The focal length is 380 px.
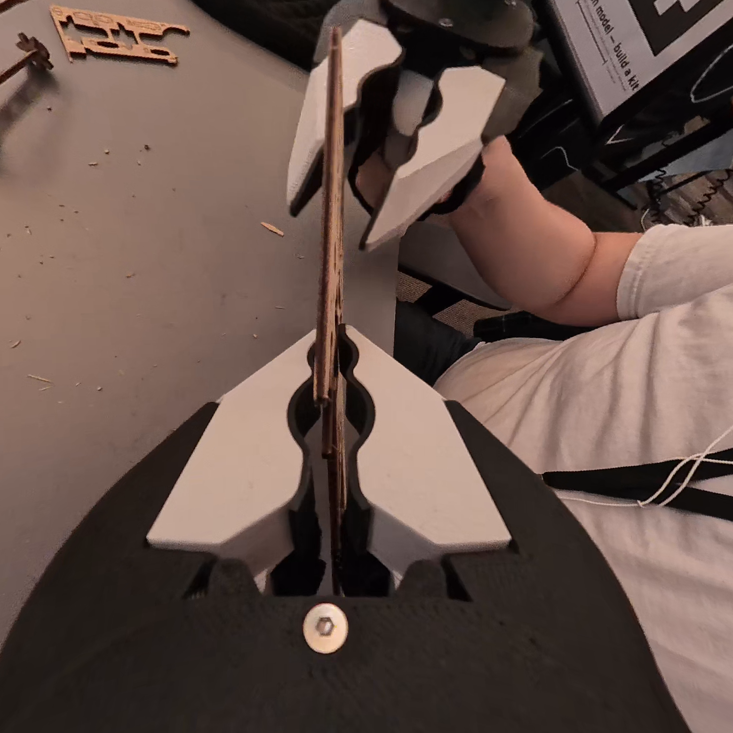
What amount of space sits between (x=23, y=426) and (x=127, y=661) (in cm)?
17.9

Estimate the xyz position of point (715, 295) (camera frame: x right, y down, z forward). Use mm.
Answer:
(276, -57, 329)

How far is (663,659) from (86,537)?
34.4cm

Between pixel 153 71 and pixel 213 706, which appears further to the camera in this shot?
pixel 153 71

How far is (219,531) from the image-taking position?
0.211 ft

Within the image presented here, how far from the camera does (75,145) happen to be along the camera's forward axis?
0.20 metres

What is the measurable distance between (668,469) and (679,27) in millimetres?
539

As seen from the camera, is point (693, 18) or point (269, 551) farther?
point (693, 18)

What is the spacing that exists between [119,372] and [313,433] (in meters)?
0.12

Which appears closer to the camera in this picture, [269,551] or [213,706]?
[213,706]

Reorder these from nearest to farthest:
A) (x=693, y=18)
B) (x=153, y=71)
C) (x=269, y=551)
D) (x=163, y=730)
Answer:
(x=163, y=730), (x=269, y=551), (x=153, y=71), (x=693, y=18)

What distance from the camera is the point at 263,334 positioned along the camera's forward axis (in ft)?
0.80

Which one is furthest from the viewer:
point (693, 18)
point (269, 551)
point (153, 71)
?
point (693, 18)

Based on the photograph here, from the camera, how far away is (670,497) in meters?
0.28

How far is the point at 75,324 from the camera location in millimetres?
185

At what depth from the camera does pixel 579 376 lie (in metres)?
0.35

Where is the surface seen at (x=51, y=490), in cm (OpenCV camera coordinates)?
(-15.0, 5.8, 16.7)

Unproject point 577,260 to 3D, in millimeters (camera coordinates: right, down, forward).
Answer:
(211, -108, 407)

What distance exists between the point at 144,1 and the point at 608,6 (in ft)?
1.94

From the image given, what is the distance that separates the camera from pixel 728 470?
0.27 metres

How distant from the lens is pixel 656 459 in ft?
0.95

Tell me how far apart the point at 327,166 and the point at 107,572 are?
0.10 metres

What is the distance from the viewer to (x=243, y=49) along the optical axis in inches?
11.15
